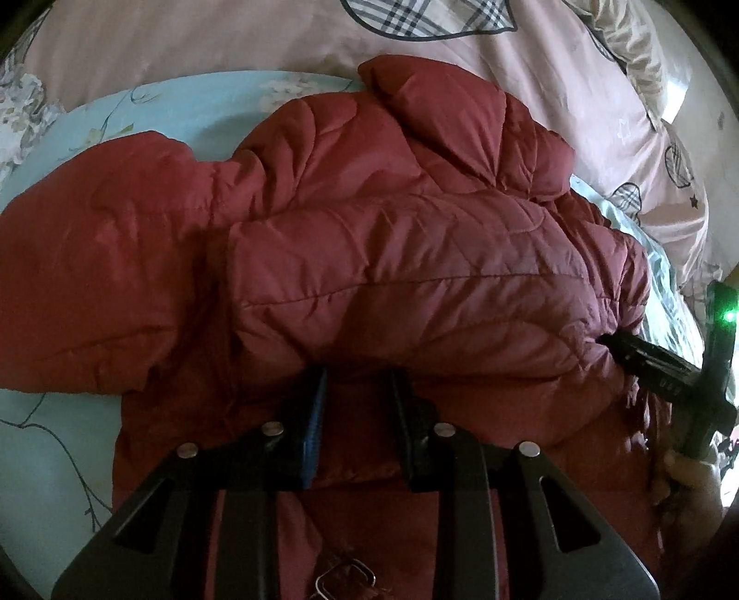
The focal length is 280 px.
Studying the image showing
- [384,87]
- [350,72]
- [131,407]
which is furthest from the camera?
[350,72]

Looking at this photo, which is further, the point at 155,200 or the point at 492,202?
the point at 492,202

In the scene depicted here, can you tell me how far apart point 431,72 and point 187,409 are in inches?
10.89

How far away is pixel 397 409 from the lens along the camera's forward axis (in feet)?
0.295

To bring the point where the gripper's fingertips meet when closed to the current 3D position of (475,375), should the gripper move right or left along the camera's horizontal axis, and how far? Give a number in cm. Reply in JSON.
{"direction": "right", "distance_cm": 5.1}

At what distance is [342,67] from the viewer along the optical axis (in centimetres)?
21.8

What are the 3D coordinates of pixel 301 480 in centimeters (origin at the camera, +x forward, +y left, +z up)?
(6.1, 1.4, -4.5)

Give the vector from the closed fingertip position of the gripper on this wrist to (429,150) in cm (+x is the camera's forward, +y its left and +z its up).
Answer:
(6.4, -5.7, 15.3)

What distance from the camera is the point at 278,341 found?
100 millimetres

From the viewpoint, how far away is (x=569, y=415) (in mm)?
106

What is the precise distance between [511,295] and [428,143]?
0.479 feet

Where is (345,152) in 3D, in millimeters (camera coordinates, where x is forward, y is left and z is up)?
(143, 6, 83)

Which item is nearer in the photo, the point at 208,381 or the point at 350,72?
the point at 208,381

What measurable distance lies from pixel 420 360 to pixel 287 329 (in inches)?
2.10

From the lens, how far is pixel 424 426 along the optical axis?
8.0 cm

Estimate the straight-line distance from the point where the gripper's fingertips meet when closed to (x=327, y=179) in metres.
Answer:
0.098

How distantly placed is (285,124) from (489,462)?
187mm

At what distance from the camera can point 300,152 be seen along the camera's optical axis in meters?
0.132

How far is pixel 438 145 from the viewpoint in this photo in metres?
0.193

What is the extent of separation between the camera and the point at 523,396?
4.34 inches

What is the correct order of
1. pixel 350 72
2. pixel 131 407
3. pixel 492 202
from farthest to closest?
pixel 350 72
pixel 492 202
pixel 131 407

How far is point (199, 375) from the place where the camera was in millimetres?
99

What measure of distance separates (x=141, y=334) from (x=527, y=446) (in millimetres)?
141

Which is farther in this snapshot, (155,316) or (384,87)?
(384,87)

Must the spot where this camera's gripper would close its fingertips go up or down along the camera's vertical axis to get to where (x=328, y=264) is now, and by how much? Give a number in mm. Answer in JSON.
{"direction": "up", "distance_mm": 48}

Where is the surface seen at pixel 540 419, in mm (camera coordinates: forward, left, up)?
(105, -85, -55)

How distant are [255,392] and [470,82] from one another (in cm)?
28.3
